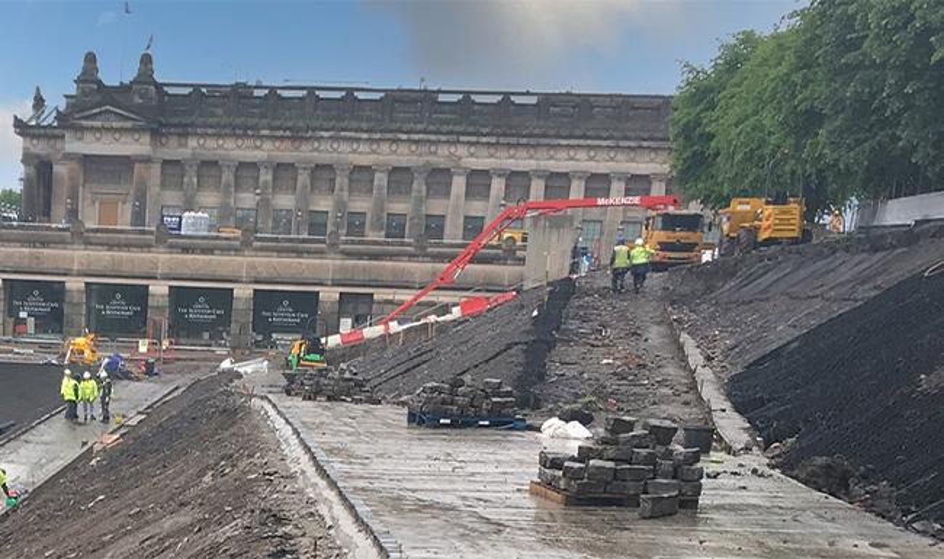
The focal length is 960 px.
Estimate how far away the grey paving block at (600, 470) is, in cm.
877.3
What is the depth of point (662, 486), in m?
8.72
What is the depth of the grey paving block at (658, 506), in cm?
863.3
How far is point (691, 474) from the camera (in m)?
8.99
